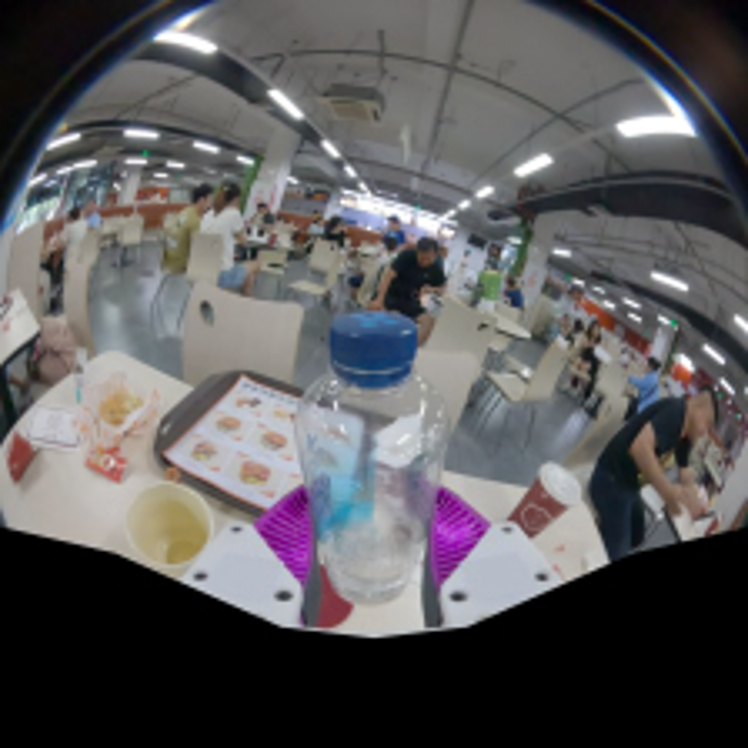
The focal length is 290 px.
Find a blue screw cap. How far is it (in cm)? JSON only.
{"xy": [375, 348], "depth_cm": 8.1}
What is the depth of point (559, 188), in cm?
375.6
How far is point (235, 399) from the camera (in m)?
0.495
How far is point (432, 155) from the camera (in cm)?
482.0
